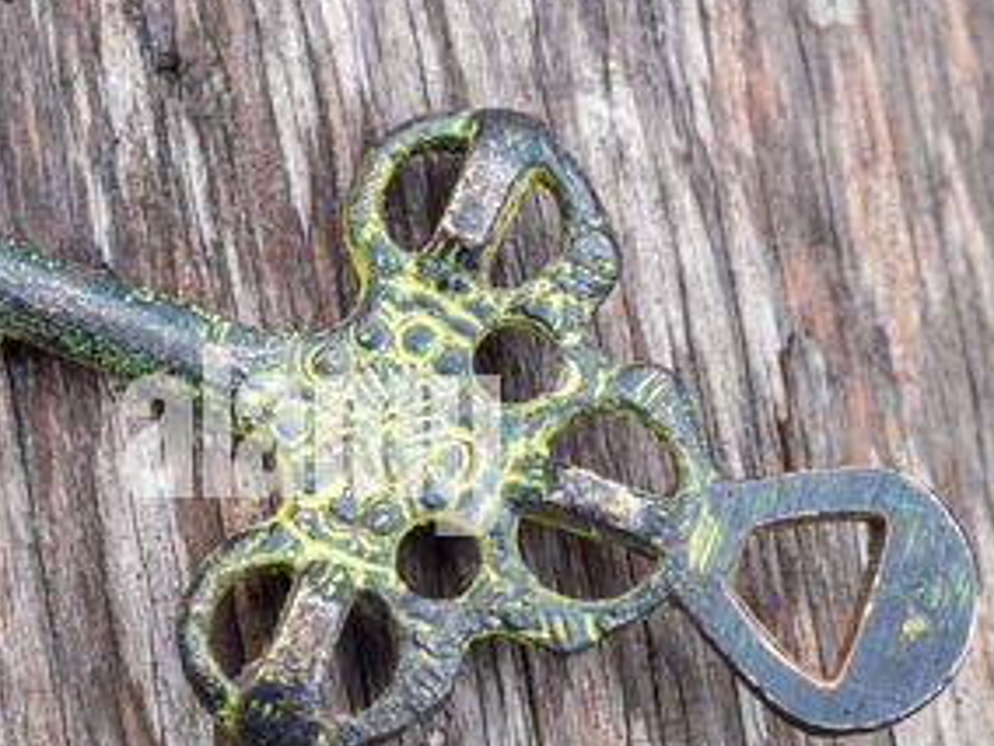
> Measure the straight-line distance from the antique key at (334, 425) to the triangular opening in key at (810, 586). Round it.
4cm
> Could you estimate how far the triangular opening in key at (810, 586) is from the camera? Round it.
14cm
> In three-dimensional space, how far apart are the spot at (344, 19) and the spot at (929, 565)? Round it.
5cm
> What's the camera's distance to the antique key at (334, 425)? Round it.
12cm
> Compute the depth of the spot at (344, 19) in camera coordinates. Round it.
14cm
